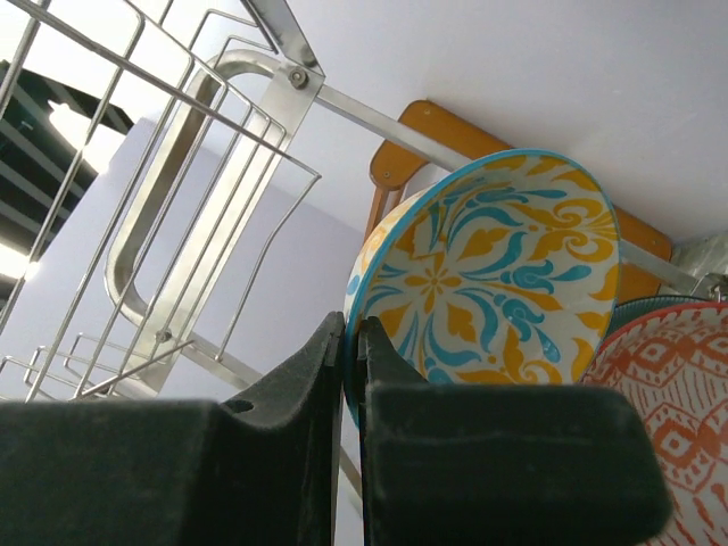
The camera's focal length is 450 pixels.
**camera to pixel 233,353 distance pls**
87cm.

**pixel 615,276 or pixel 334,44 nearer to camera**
Pixel 615,276.

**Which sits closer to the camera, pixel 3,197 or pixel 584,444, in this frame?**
Pixel 584,444.

